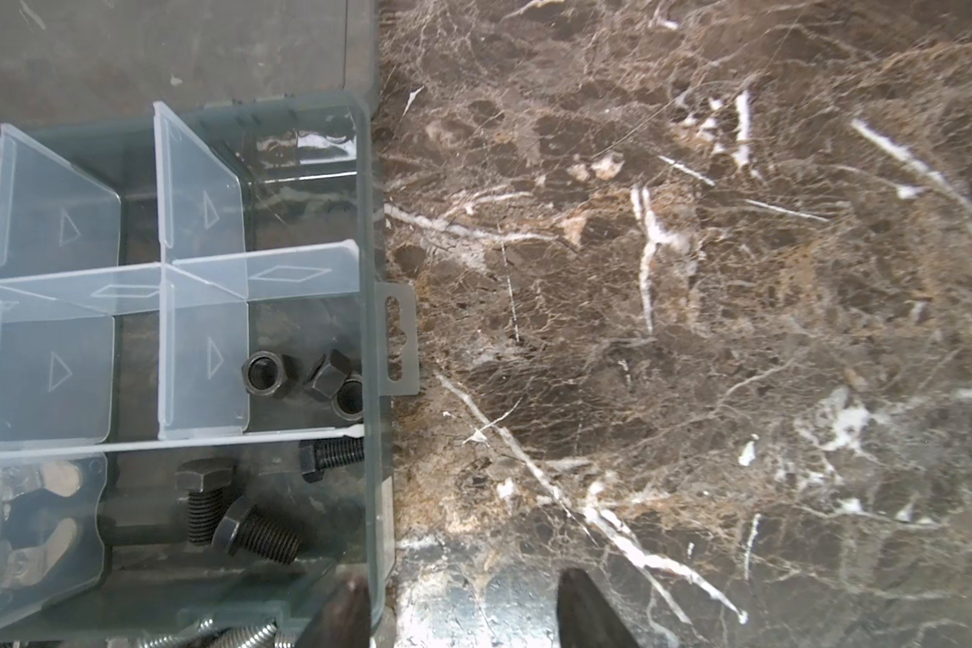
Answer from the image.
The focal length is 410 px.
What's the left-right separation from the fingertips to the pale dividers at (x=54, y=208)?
184 mm left
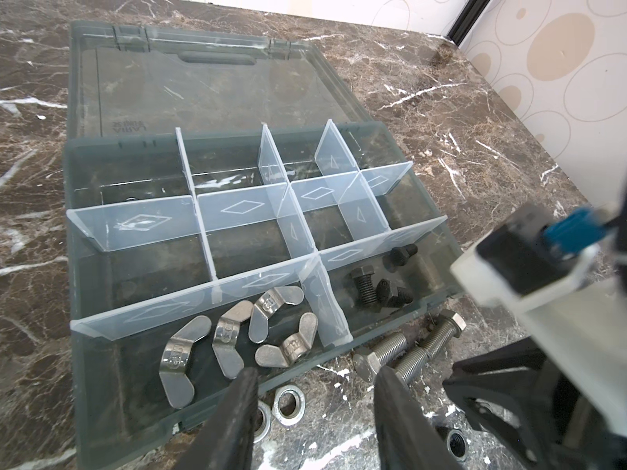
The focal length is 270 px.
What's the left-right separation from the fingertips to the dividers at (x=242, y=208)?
59 mm left
